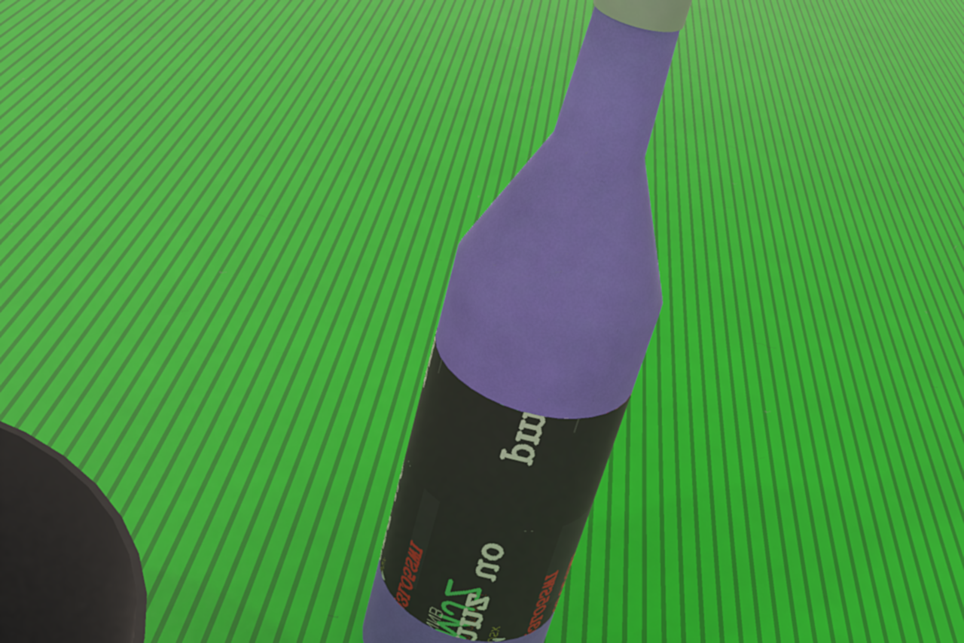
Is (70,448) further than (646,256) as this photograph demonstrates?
Yes

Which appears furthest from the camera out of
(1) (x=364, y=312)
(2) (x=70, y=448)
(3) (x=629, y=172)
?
(1) (x=364, y=312)

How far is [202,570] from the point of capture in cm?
56.7

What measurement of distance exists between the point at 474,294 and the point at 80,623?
0.175 metres

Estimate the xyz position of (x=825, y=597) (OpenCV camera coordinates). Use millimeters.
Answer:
(169, 136, 648)

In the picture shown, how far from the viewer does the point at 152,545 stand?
57.2cm

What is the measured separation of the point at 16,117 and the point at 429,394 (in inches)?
20.52

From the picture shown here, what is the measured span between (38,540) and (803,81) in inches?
41.74

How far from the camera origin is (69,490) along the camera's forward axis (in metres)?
0.433

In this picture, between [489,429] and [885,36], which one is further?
[885,36]

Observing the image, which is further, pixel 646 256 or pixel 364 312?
pixel 364 312

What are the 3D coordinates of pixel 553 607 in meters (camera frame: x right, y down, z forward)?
(0.029, 0.115, 0.528)

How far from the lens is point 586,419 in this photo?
1.514 feet

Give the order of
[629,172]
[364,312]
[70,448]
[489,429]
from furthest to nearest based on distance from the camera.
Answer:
[364,312] > [70,448] > [489,429] > [629,172]

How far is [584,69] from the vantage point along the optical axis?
0.423 m

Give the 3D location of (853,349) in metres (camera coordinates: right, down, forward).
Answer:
(0.247, 0.019, 0.874)

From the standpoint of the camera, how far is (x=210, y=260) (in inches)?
30.85

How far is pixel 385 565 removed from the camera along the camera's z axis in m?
0.526

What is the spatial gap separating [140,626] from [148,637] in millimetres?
156

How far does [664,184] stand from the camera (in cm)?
103.5

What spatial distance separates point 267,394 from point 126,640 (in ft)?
0.937

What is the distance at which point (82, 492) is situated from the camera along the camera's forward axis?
42.8 cm

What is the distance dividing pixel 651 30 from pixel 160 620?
30.9 cm
